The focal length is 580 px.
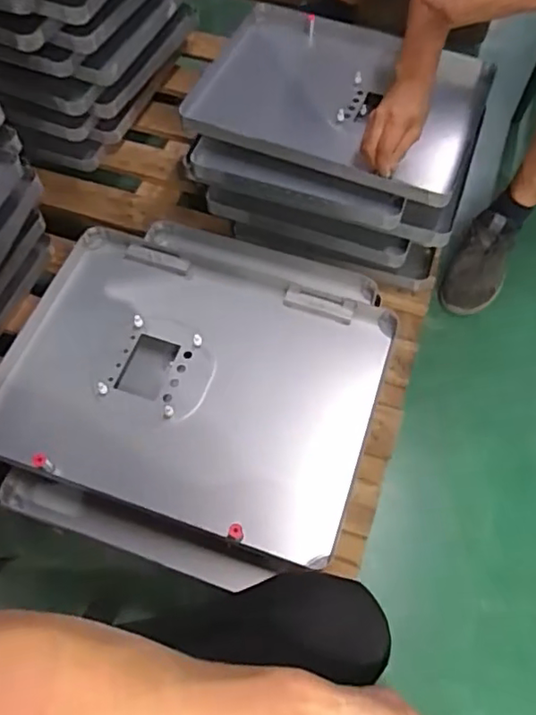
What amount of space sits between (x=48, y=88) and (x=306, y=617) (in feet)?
3.152

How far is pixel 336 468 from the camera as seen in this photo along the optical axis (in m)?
0.693

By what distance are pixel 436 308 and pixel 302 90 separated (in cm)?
47.1

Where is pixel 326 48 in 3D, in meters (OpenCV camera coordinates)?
(0.106, -0.566, 1.086)

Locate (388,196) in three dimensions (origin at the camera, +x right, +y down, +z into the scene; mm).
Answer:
(188, -249, 916)

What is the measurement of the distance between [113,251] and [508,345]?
2.408 ft

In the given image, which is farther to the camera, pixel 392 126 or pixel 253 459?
pixel 392 126

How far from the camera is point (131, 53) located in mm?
1086

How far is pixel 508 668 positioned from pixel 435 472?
0.958 ft

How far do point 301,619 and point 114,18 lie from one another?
998 mm

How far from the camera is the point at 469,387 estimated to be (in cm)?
104.8

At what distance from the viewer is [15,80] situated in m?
0.994

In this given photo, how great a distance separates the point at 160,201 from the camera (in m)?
1.085

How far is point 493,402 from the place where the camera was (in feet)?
3.393

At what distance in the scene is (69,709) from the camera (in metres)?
0.283

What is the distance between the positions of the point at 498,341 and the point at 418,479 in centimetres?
33.6

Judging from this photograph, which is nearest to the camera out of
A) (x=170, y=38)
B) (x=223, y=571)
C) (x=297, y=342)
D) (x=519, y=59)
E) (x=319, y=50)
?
(x=223, y=571)

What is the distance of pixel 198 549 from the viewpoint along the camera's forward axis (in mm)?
655

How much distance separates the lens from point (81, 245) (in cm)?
84.3

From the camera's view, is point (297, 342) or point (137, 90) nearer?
point (297, 342)

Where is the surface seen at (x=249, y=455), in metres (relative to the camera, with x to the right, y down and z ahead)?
(-0.023, 0.120, 0.706)

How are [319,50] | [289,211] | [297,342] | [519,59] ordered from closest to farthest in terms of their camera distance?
1. [297,342]
2. [289,211]
3. [319,50]
4. [519,59]

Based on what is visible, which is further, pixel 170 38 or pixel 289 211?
pixel 170 38
